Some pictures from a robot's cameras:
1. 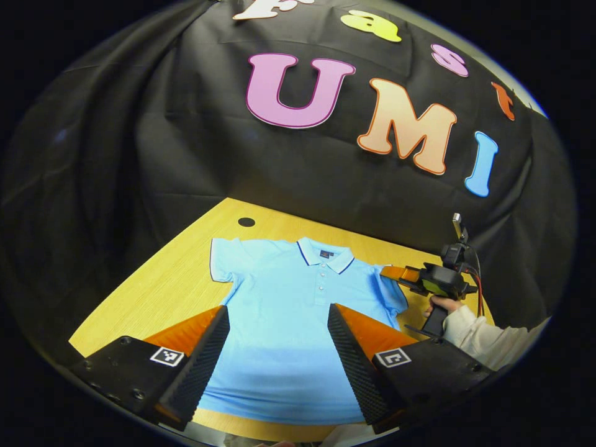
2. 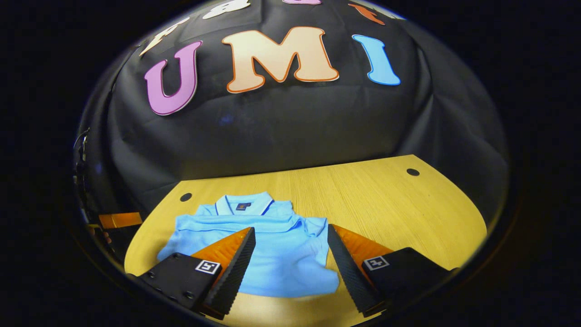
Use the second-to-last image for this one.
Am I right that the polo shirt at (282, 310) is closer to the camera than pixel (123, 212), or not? yes
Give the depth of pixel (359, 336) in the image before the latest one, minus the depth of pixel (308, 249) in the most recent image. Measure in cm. -13.0 centimetres
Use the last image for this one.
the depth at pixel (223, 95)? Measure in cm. about 36.2 centimetres
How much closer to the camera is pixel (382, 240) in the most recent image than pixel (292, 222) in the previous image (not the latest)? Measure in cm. 43.1 centimetres
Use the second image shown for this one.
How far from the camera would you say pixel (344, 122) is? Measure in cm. about 44.5 centimetres
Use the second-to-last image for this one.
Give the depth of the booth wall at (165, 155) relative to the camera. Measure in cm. about 56.0 centimetres
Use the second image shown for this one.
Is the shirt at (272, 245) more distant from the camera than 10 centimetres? yes
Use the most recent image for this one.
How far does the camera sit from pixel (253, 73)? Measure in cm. about 33.5 centimetres
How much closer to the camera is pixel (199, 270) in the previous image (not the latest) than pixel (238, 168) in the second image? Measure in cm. 13.5 centimetres
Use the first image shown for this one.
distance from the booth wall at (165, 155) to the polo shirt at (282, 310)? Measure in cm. about 68.3 centimetres
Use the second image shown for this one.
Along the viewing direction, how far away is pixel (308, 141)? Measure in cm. about 47.0 centimetres
